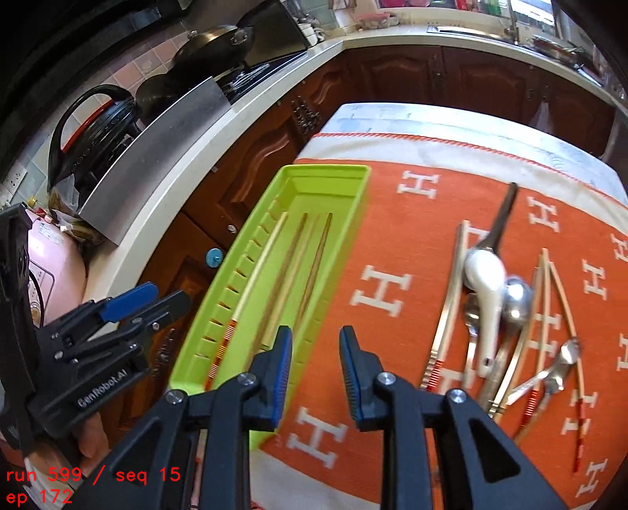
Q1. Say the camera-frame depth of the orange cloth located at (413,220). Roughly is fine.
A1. The depth of the orange cloth located at (413,220) is 24 centimeters.

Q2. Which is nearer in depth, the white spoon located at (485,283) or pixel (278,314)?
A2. Checking the white spoon located at (485,283) against pixel (278,314), the one with less depth is the white spoon located at (485,283).

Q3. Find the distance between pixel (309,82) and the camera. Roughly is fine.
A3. Pixel (309,82) has a depth from the camera of 51 centimeters.

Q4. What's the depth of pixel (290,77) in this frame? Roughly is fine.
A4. Looking through the camera, pixel (290,77) is about 42 centimeters away.

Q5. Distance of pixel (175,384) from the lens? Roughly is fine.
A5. Pixel (175,384) lies at roughly 20 centimeters from the camera.

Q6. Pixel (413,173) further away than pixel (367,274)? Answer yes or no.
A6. Yes.

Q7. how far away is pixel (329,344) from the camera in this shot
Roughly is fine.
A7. From the lens, pixel (329,344) is about 21 centimeters away.

